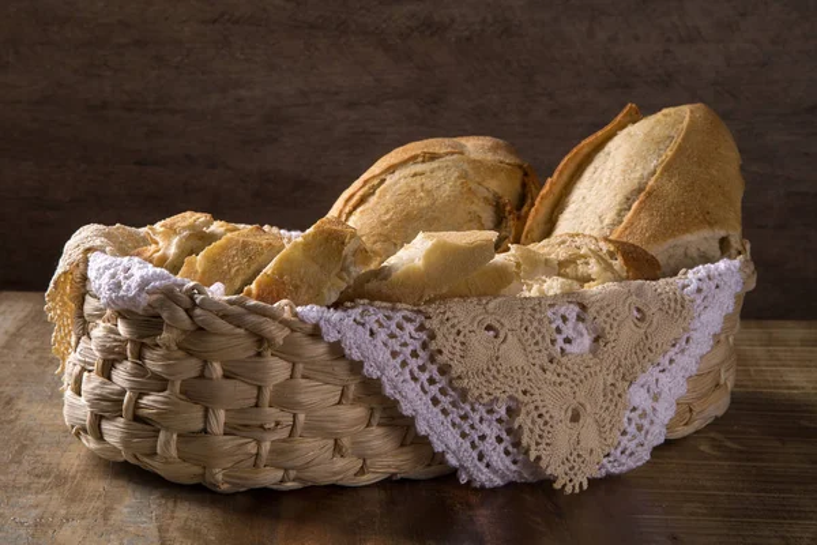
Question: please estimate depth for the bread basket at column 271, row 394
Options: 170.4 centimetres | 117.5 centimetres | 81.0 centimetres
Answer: 81.0 centimetres

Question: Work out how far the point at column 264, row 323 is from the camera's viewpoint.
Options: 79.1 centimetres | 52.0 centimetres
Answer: 79.1 centimetres

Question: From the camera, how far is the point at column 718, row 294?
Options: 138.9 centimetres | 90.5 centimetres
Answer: 90.5 centimetres

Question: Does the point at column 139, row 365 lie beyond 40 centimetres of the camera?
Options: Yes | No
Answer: Yes

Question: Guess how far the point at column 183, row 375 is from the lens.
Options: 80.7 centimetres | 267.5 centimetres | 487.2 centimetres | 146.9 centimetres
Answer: 80.7 centimetres

